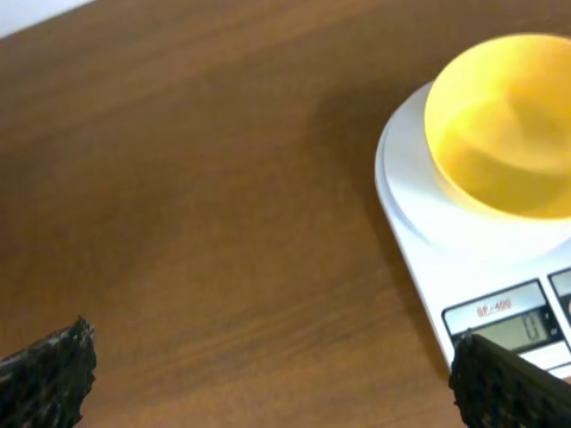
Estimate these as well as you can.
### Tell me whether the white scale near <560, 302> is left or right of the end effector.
Right.

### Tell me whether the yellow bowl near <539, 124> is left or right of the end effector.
Right.

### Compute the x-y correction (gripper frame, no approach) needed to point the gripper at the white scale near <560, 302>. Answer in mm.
184 mm right, 90 mm down.

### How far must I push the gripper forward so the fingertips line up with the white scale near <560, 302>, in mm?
About 129 mm.

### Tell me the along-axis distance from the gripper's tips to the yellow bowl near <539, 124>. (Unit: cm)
About 19.2 cm.

